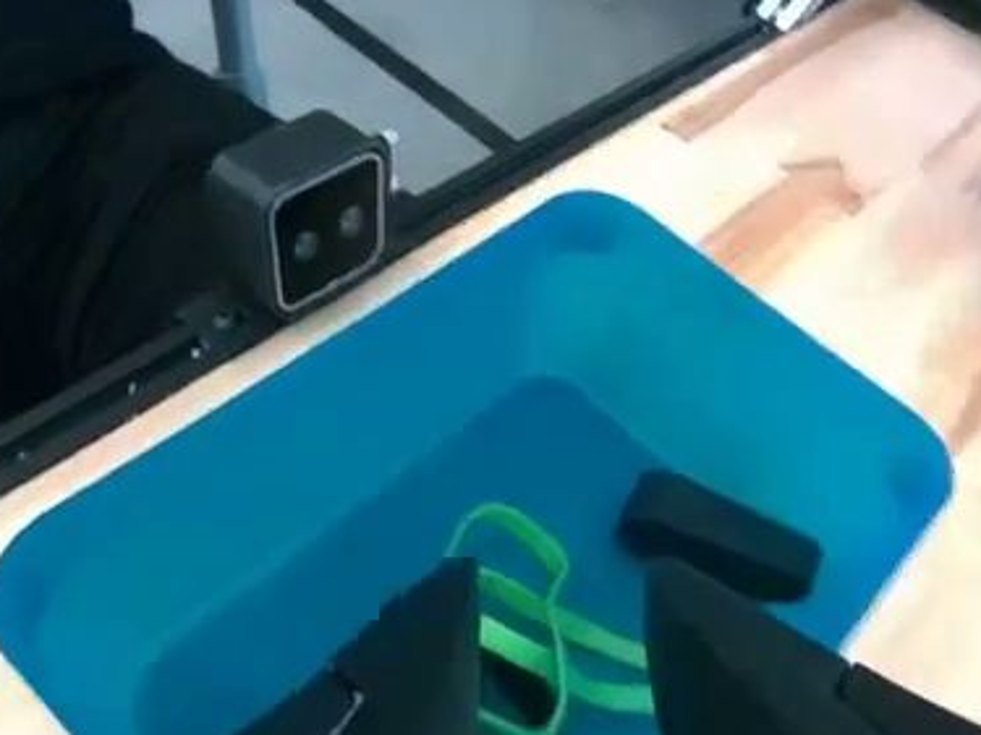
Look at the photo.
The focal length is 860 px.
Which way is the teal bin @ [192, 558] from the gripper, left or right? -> left
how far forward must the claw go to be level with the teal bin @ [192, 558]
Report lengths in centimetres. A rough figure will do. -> 9
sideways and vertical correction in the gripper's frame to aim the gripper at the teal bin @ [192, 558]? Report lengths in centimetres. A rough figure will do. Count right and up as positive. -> (-8, -4)
